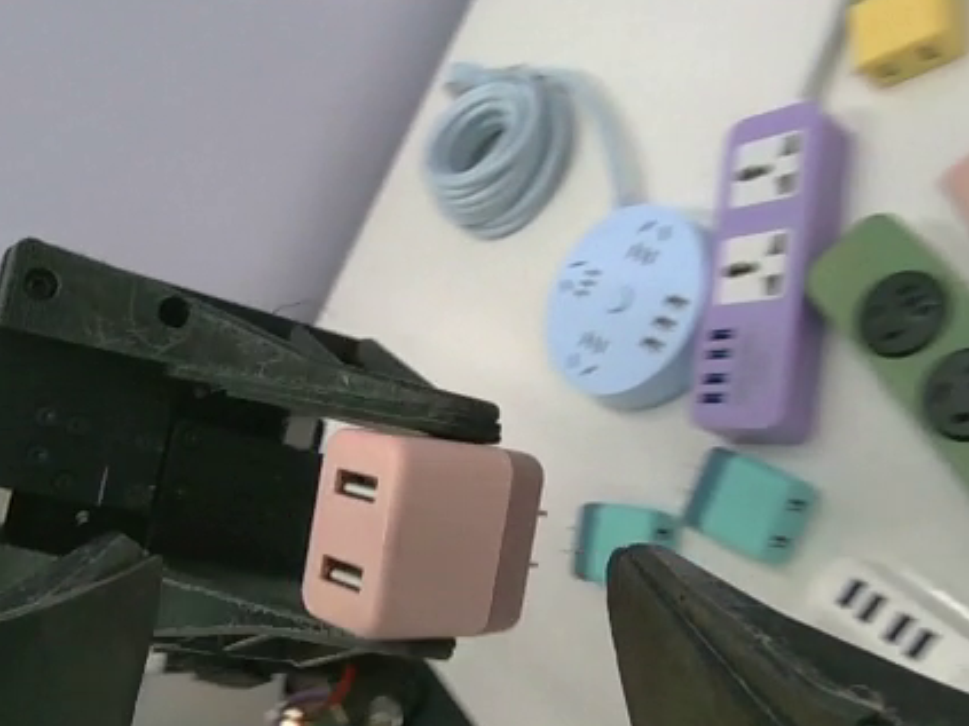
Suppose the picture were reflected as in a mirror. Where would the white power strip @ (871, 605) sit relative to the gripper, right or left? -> Left.
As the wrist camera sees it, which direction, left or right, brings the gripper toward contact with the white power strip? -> Right.
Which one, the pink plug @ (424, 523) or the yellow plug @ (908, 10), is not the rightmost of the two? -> The pink plug.
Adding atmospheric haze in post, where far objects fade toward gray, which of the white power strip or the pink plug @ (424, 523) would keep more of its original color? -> The pink plug.
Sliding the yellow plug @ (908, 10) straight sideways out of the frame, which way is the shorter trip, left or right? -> Right.
